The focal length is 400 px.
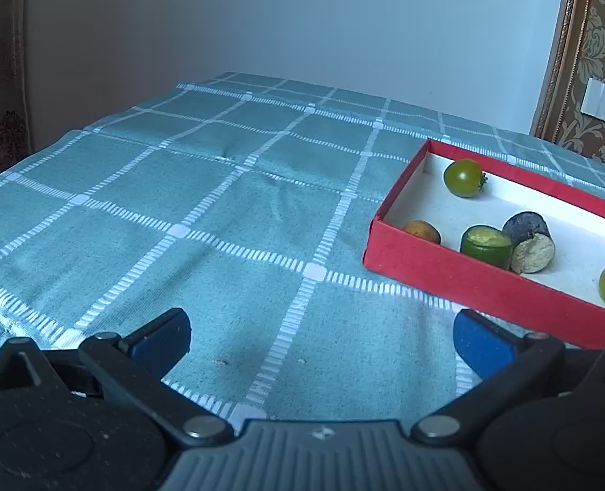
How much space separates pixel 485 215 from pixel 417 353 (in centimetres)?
17.9

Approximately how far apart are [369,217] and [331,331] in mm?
121

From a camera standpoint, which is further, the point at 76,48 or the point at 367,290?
the point at 76,48

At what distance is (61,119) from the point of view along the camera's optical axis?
83.8 cm

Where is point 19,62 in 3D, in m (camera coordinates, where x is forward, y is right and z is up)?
(0.710, -0.693, 0.421)

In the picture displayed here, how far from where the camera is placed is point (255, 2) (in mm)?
715

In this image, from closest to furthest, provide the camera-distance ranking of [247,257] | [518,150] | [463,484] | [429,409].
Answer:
[463,484] → [429,409] → [247,257] → [518,150]

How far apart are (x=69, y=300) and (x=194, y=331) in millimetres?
71

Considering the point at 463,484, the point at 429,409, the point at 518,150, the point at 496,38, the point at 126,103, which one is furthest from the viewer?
the point at 126,103

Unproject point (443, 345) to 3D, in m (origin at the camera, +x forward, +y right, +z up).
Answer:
(0.194, 0.072, -0.053)

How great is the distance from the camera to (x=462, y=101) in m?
0.806

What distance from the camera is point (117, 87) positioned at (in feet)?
2.645

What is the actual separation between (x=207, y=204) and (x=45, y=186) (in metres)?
0.142

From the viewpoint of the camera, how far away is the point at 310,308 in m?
0.209

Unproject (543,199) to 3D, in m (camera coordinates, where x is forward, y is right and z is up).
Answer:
(0.331, 0.229, 0.040)

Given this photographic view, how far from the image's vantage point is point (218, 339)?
0.183 meters

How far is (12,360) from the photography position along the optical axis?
7.5 centimetres

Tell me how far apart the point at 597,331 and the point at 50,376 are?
25.1cm

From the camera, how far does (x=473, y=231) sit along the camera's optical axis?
23.1 cm

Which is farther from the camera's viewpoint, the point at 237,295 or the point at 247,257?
the point at 247,257

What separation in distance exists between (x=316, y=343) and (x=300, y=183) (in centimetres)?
16.7

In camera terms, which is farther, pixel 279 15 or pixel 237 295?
pixel 279 15

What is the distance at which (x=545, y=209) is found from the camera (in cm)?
33.2
